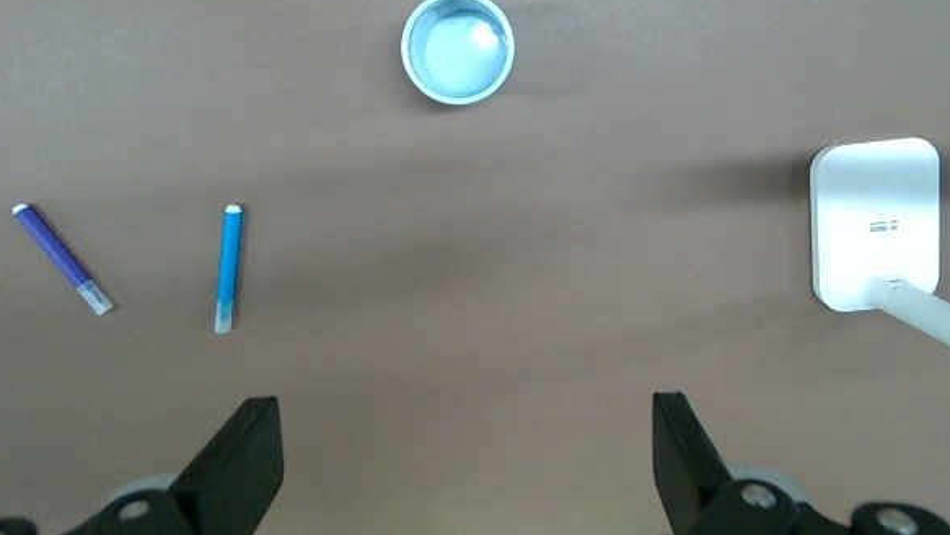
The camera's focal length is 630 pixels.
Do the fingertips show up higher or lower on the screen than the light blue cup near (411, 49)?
The fingertips are lower in the 2D image.
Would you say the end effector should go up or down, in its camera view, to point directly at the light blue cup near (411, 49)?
It's up.
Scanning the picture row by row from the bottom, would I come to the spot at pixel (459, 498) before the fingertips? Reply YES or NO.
YES.
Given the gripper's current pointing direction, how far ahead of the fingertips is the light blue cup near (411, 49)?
Around 37.8 cm forward.
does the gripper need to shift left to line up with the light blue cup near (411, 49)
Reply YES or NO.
YES
